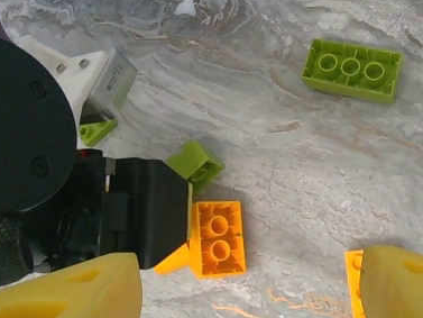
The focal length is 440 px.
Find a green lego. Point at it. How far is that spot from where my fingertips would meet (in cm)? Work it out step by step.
Where the fingertips would meet: pixel (250, 270), depth ~ 9.3 cm
Green lego: pixel (352, 70), depth ~ 31.0 cm
Forward = object depth - fingertip depth = 31.0 - 9.3 = 21.7 cm
Right of the fingertips ~ 7.5 cm
Down from the fingertips ~ -5.9 cm
Distance = sqrt(forward**2 + right**2 + down**2) = sqrt(21.7**2 + 7.5**2 + (-5.9)**2) = 23.7 cm
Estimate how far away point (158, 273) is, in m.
0.311
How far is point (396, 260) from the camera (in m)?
0.082
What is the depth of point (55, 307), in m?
0.070
